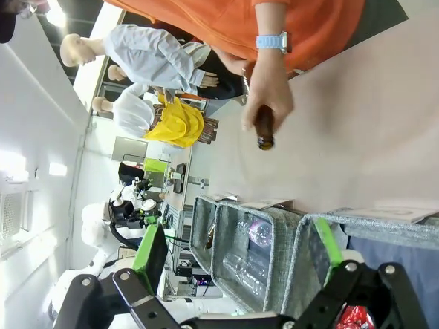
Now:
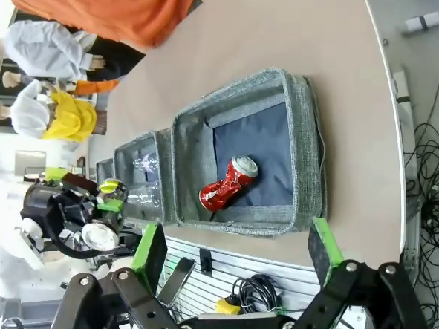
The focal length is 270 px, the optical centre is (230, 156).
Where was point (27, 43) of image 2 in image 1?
[131, 49]
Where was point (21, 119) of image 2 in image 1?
[123, 116]
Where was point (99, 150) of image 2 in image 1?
[202, 158]
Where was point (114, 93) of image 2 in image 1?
[225, 117]
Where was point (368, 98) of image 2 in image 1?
out of view
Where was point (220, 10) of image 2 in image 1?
[379, 65]
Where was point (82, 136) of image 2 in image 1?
[186, 142]
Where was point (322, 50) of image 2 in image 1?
out of view
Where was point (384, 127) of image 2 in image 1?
out of view
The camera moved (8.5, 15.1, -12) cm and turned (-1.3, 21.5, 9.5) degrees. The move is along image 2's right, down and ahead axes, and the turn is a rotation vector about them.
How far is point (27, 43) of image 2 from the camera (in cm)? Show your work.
Match in image 1: (131, 49)
Lens distortion: too large to triangulate
Estimated depth ≈ 95.4 cm
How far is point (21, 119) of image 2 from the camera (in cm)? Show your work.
Match in image 1: (123, 116)
Lens distortion: too large to triangulate
Estimated depth ≈ 189.2 cm
